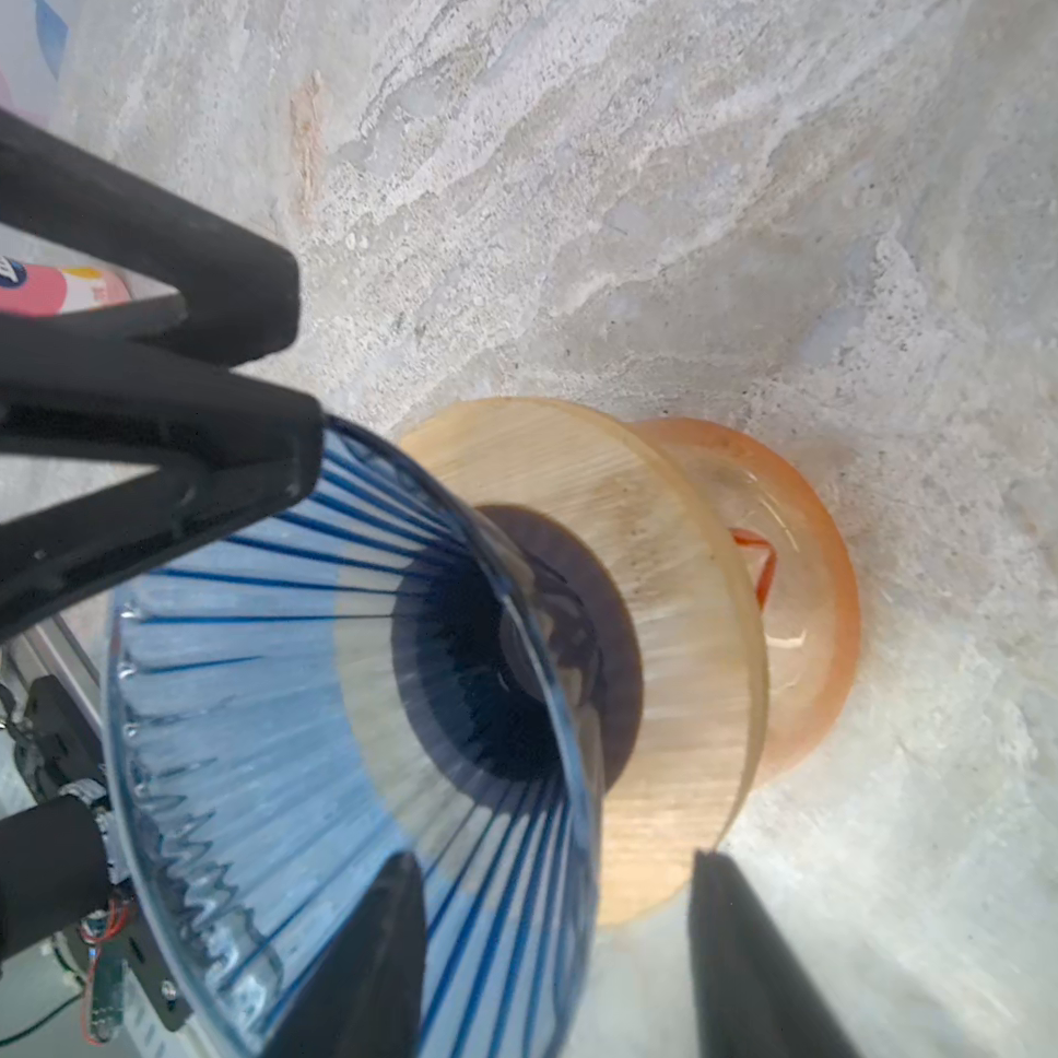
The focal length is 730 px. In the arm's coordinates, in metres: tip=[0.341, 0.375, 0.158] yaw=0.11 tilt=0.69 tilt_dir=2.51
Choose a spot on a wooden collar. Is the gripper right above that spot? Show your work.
Wooden collar: at (682, 658)
Spot straight below the gripper: (670, 770)
Offset right in the picture ≈ 0.002 m
Offset up in the picture ≈ 0.019 m
Picture right, in the arm's axes = (cos(yaw), sin(yaw)) = (cos(0.11), sin(0.11)) = (0.994, 0.110)
Picture up, in the arm's axes = (-sin(yaw), cos(yaw)) = (-0.110, 0.994)
Move = offset right × picture right + offset up × picture up = 0.002 × (0.994, 0.110) + 0.019 × (-0.110, 0.994) = (0.000, 0.019) m
Target = tip + move = (0.341, 0.375) + (0.000, 0.019) = (0.341, 0.394) m
Distance to move = √(0.000² + 0.019²) = 0.019 m
Lined up (within 0.02 m)? 0.019 < 0.02, so yes
